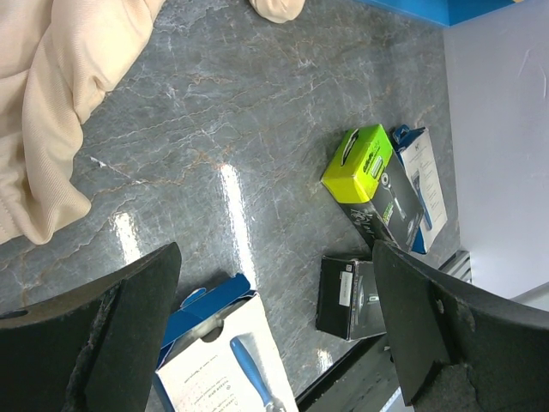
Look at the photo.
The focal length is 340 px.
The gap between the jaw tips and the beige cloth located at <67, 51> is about nineteen centimetres.
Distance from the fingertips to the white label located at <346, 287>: twenty-eight centimetres.
